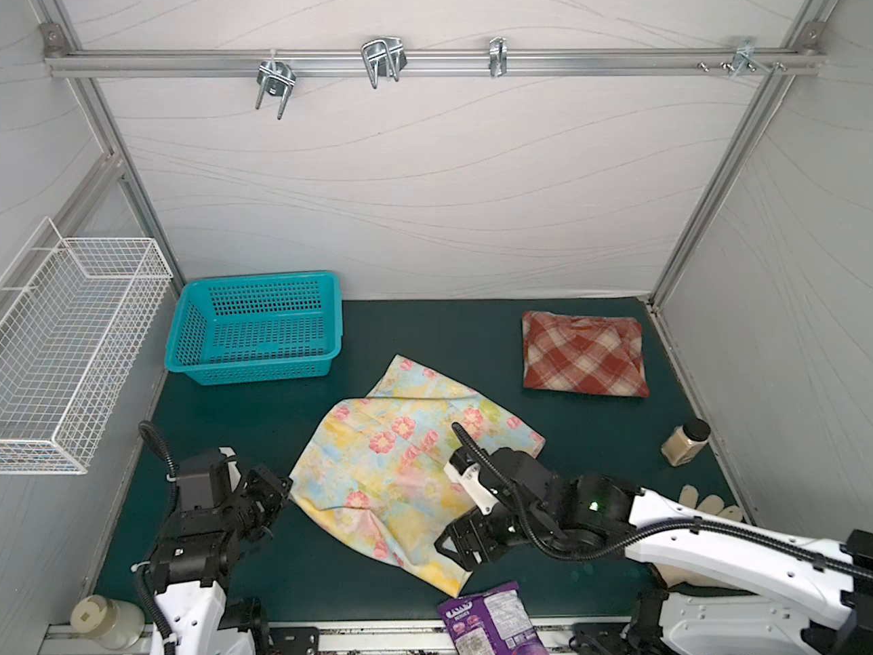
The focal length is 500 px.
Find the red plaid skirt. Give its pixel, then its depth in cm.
(586, 353), 110.3 cm
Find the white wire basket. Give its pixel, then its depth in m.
(38, 375), 0.701 m
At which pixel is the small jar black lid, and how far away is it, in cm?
(688, 440), 90.3 cm
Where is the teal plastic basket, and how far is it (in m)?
(282, 327), 1.188 m
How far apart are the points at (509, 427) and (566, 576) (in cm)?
28.1
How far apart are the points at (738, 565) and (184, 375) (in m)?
0.963
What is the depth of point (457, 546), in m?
0.650
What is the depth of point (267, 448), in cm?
87.1
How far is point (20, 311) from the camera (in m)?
0.688
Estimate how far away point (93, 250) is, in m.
0.786
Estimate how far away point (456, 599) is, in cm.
77.5
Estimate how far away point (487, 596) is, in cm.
78.7
